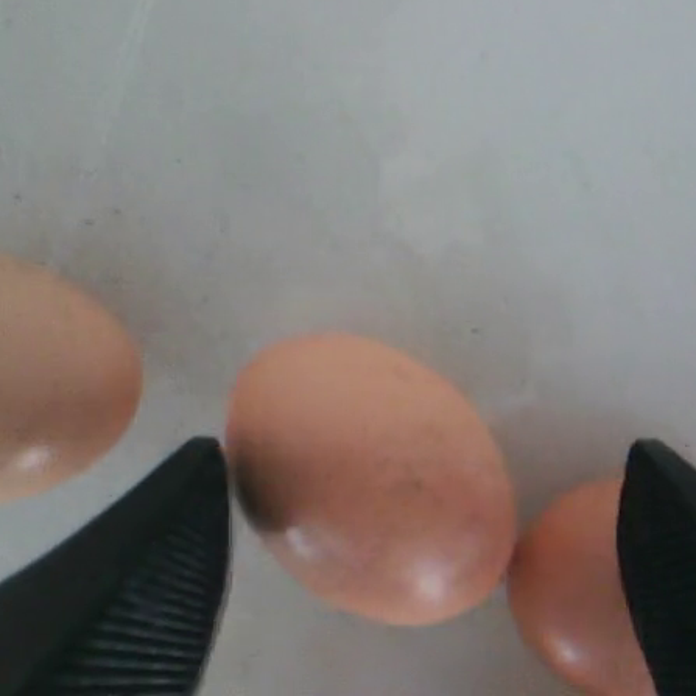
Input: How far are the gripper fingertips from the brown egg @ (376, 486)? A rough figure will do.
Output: 1 centimeter
